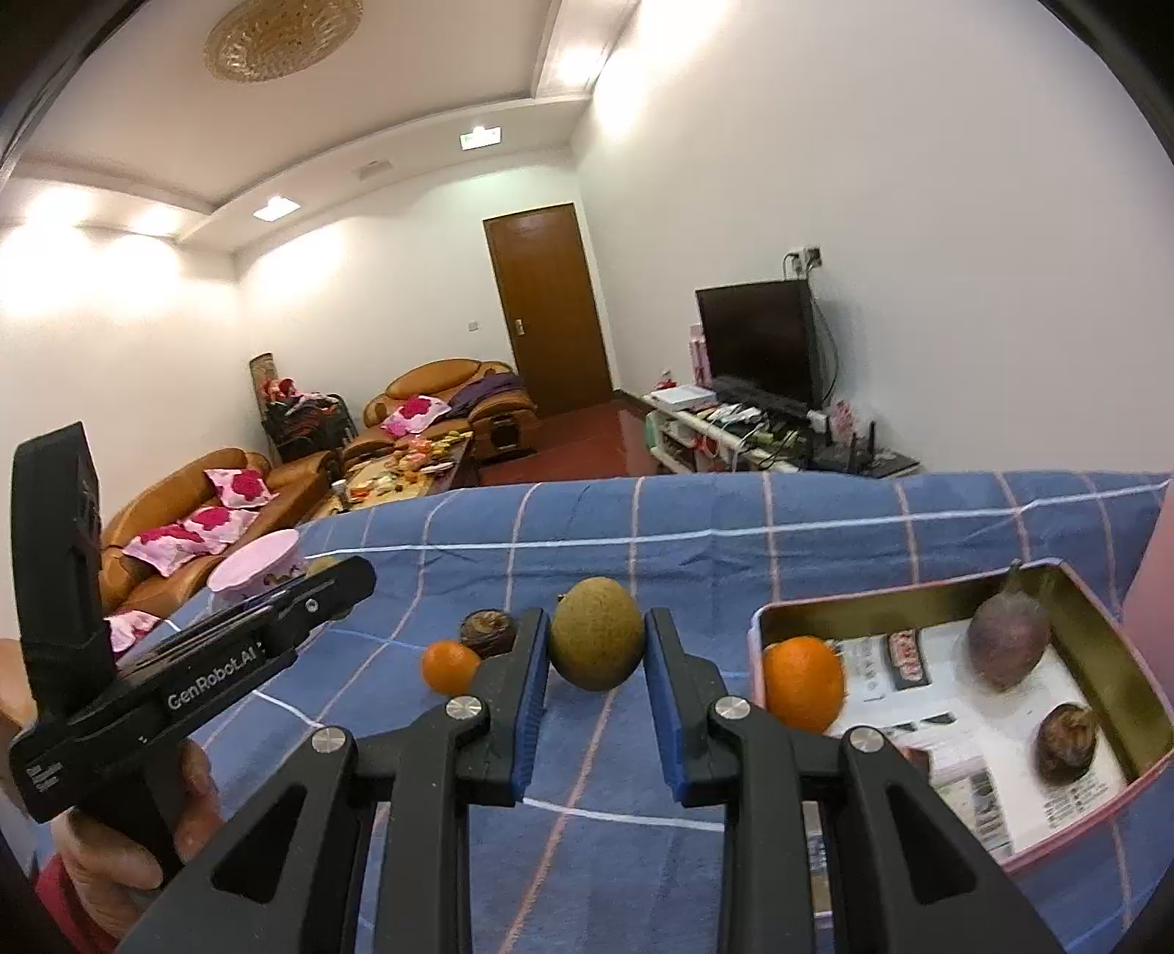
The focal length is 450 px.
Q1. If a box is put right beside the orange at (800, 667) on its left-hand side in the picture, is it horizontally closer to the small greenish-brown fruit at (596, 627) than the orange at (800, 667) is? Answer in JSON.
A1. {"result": "yes"}

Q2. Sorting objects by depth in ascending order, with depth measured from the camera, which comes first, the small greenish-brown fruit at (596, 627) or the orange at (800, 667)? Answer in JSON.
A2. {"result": "the small greenish-brown fruit"}

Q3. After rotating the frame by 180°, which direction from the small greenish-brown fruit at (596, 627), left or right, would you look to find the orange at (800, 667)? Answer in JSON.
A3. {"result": "left"}

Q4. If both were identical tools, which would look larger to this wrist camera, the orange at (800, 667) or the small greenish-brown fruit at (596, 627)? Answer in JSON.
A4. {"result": "the small greenish-brown fruit"}

